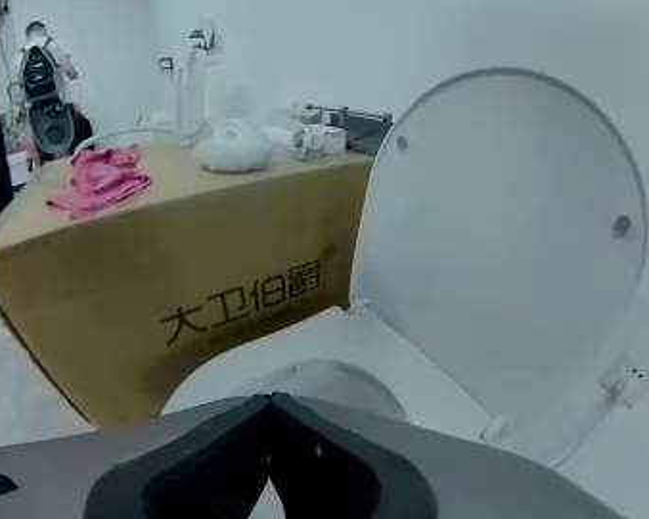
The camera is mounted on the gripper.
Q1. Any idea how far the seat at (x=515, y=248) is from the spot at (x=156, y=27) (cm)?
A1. The distance is about 334.6 cm.

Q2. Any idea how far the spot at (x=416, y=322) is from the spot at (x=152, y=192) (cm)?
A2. The distance is about 45.6 cm.

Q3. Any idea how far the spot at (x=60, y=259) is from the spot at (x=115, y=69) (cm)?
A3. The distance is about 311.8 cm.

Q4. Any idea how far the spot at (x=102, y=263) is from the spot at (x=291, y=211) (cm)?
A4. The distance is about 31.7 cm.

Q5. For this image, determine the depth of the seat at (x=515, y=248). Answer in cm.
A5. It's about 31.5 cm away.

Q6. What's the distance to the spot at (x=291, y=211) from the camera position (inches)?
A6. I'd say 19.7 in.

